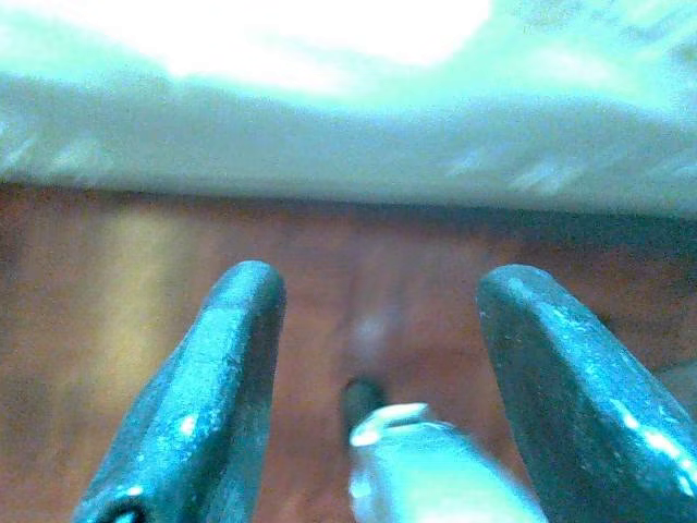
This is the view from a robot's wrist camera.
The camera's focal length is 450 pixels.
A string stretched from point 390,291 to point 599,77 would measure 18 inches.
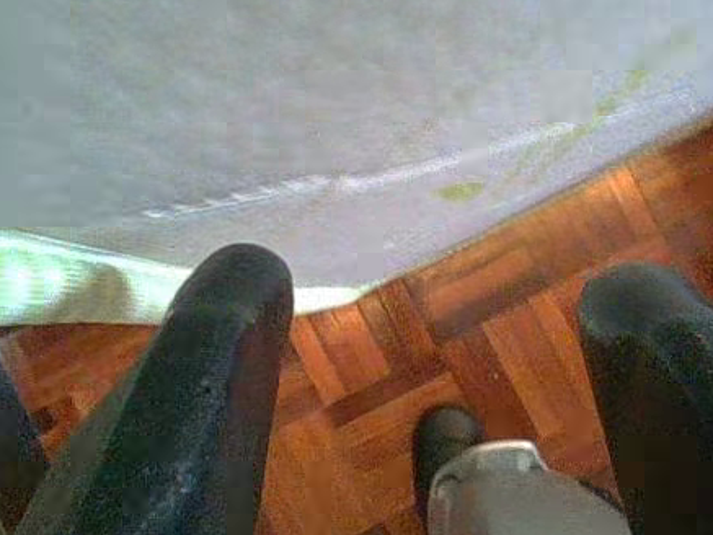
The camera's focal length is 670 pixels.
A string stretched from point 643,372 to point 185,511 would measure 2 inches.
